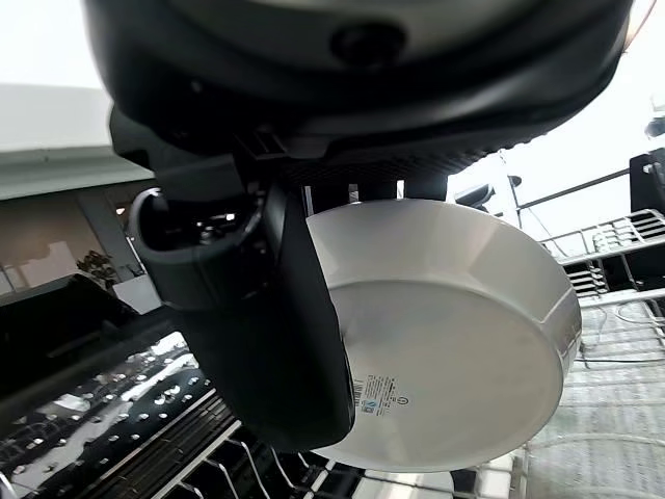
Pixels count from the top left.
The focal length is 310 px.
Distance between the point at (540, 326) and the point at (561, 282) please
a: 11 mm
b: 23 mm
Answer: b: 23 mm
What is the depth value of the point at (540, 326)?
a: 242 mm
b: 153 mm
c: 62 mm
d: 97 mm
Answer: d: 97 mm
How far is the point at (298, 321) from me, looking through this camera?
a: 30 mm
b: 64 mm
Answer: b: 64 mm
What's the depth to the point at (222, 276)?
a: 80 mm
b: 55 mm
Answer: b: 55 mm
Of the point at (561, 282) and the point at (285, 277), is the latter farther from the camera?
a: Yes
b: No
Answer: b: No
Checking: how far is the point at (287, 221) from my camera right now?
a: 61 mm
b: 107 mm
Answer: a: 61 mm
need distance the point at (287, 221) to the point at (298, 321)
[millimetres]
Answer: 20 mm
